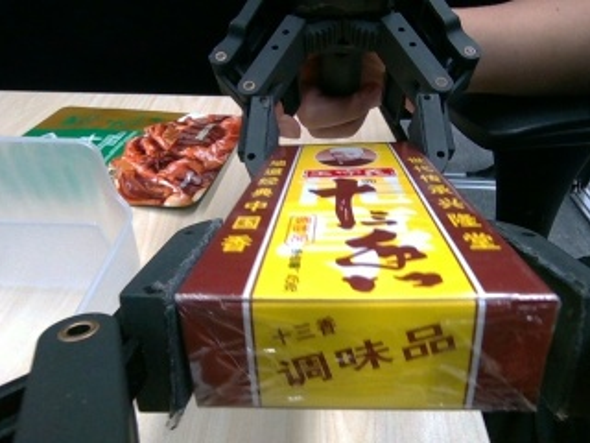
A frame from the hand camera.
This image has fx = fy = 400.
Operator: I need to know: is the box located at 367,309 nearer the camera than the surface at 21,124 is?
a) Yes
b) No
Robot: a)
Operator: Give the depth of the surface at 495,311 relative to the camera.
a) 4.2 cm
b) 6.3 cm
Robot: b)
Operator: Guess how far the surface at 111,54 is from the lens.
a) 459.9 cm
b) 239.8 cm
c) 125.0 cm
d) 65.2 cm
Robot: d)
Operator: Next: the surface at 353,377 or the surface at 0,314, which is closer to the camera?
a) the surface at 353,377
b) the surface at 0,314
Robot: a)
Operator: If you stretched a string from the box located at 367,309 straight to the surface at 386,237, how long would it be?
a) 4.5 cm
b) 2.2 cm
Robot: b)
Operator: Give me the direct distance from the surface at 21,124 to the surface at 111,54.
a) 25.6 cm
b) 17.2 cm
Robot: a)
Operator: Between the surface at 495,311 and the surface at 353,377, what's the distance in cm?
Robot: 2.6 cm
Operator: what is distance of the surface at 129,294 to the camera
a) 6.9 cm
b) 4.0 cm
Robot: a)
